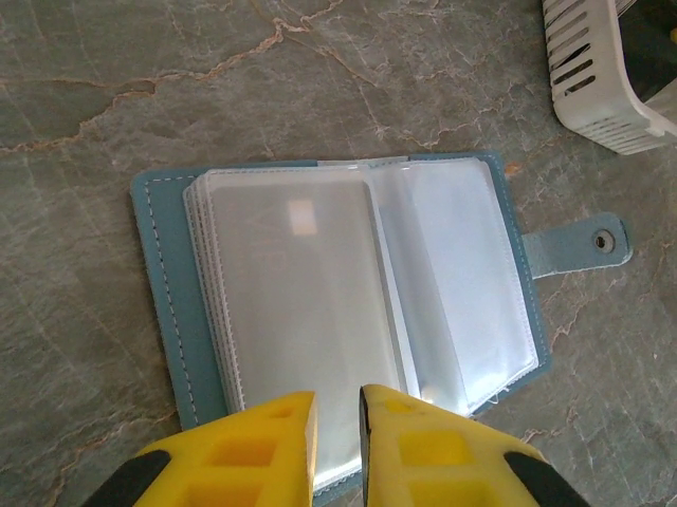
| point <642, 77> depth value (millimetres) | 241 |
| measured depth of the card holder located at <339, 317> (millimetres) | 126 |
| point <218, 166> depth (from camera) (millimetres) | 126 |
| depth to point <79, 380> (millimetres) | 100 |
| depth of point <177, 419> (millimetres) | 110 |
